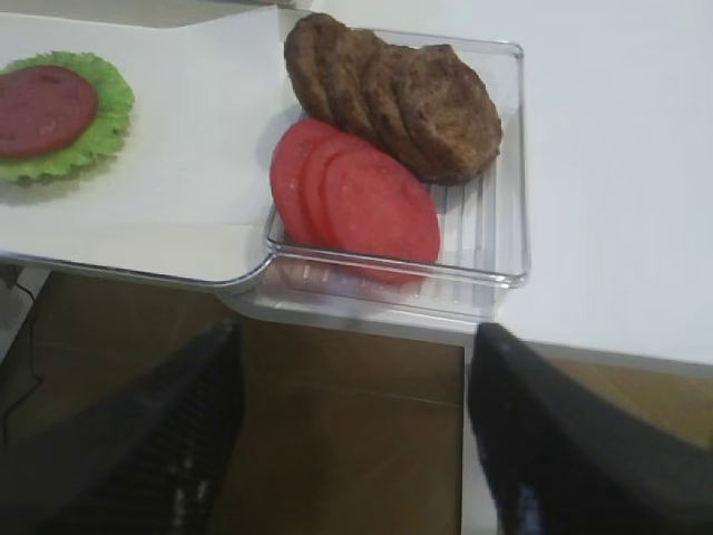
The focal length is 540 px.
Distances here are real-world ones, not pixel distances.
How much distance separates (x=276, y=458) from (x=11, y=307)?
0.636 metres

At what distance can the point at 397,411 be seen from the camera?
1081 mm

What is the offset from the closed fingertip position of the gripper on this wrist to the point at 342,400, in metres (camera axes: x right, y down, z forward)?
(-0.034, 0.277, 0.972)

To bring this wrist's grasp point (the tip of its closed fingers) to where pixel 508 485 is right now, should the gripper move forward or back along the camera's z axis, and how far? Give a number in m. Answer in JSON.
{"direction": "back", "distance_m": 0.025}

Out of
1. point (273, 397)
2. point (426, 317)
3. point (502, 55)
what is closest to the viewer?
point (426, 317)

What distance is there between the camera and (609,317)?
30.7cm

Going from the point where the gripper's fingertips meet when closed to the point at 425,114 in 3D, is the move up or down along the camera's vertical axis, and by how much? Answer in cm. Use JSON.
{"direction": "up", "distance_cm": 10.4}

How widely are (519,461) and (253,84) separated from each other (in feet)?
1.211

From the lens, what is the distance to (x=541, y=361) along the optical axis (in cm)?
9.9

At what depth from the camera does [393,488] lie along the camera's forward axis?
1.001 meters

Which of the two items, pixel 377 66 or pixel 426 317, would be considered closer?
pixel 426 317

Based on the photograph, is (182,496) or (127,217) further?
(127,217)

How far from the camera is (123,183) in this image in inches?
13.76

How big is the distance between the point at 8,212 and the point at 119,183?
6.5 cm

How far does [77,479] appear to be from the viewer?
58 millimetres

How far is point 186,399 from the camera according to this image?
0.088 meters

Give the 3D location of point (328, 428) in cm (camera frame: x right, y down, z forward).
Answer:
(-6.1, 34.7, 106.2)

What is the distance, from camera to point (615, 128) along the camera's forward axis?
39.4cm

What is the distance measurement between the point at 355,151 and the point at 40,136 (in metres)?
0.194

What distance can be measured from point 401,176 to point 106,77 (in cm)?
21.5

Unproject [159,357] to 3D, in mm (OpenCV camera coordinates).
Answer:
(-411, 219, 1124)

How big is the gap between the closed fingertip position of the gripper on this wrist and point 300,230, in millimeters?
161

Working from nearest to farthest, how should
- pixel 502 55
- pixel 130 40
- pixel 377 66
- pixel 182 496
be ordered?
pixel 182 496 < pixel 377 66 < pixel 502 55 < pixel 130 40

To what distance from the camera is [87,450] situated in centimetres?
6.6

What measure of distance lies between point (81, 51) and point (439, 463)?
89.5 cm

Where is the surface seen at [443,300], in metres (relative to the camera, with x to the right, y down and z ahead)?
(0.048, 0.028, 0.310)
